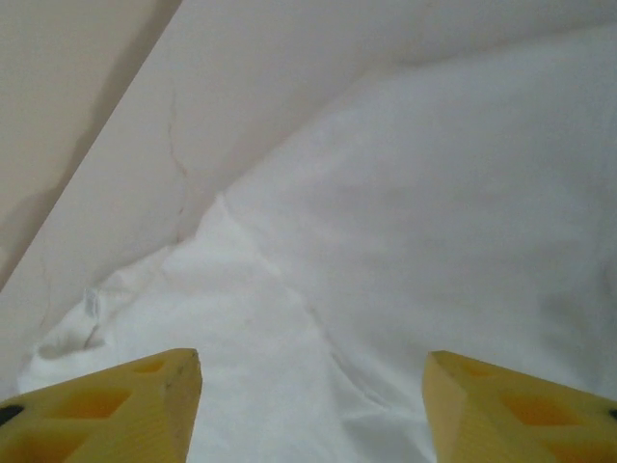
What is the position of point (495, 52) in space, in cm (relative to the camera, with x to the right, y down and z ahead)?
(7.9, -7.5, 15.8)

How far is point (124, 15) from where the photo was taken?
9.12 inches

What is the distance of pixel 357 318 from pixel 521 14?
0.16 m

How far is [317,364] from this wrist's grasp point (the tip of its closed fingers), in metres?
0.14

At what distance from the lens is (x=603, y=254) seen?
15.0cm

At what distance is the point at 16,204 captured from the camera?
0.32m

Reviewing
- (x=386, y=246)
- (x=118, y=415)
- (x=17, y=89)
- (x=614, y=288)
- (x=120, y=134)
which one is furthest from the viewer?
(x=120, y=134)

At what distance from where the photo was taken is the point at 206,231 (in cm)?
25.1

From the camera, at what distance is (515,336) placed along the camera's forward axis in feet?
0.56

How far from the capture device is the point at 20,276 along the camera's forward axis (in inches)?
15.08

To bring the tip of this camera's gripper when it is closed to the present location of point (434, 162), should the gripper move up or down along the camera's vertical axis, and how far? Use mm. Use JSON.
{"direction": "up", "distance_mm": 66}

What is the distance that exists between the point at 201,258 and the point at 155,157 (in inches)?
3.07

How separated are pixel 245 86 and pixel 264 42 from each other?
26 mm

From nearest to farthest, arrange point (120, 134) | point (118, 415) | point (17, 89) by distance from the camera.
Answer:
point (118, 415), point (17, 89), point (120, 134)

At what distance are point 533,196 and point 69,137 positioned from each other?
31.3cm

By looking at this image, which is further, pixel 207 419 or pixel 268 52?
pixel 207 419

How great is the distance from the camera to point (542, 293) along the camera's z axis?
162mm

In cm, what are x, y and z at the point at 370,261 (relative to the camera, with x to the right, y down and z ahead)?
(3.4, 1.6, 19.9)

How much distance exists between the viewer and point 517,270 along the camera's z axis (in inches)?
6.53

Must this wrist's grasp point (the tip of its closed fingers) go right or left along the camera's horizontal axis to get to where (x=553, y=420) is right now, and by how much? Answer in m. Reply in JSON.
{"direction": "right", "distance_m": 0.043}

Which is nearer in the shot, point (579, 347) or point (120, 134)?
point (579, 347)

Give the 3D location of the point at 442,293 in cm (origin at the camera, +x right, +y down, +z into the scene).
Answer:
(6.6, 3.0, 18.3)

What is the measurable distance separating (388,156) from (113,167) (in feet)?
0.70

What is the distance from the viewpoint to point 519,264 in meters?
0.17

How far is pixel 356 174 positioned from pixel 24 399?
0.527ft

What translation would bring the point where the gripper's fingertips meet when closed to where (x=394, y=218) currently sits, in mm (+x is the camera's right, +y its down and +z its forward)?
(43, -40, 95)
